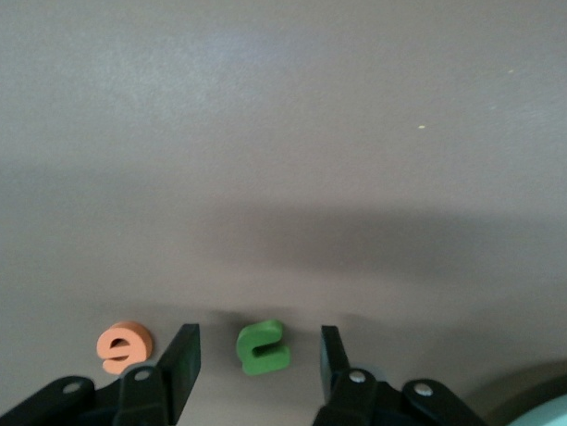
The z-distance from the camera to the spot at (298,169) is 7 inches.
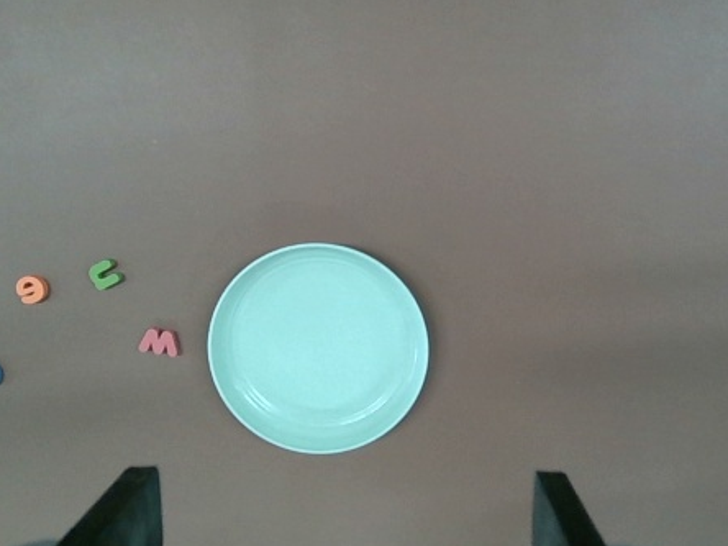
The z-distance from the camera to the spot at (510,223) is 22 inches.
